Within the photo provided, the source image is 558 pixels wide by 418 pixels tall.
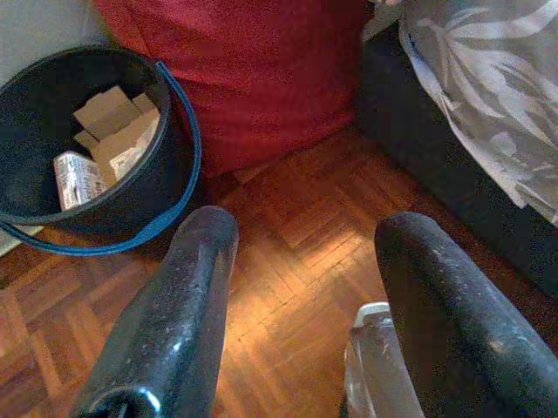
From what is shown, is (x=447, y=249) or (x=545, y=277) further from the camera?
(x=545, y=277)

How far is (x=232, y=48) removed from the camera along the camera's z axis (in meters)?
0.504

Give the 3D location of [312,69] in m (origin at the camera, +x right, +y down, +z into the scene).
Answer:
(0.058, -0.239, 0.597)

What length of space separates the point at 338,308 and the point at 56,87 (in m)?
0.600

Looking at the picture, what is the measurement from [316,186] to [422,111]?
0.850 feet

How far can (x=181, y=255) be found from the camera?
0.235 ft

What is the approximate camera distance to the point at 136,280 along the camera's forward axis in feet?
2.200

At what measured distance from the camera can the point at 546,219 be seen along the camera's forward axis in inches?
16.96

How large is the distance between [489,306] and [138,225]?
19.79 inches

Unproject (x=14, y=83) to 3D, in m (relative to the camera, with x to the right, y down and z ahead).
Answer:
(-0.407, -0.194, 0.537)

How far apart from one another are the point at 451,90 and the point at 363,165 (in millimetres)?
284

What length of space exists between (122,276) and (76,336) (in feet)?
0.431

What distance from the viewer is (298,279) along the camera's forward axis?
0.634m

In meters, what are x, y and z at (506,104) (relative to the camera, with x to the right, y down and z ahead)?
(0.251, -0.115, 0.379)

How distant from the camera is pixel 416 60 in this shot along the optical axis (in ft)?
1.525

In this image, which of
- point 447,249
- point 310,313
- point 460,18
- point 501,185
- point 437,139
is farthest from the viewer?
point 310,313

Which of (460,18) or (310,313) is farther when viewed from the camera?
(310,313)

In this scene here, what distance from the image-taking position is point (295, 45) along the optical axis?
54.4 centimetres

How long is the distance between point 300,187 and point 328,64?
23.6cm

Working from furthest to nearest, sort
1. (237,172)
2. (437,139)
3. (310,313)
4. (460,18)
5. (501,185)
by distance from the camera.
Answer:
1. (237,172)
2. (310,313)
3. (437,139)
4. (501,185)
5. (460,18)

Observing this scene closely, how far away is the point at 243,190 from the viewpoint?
2.365 feet

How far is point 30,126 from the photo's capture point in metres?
0.576

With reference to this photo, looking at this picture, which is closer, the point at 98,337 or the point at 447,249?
the point at 447,249
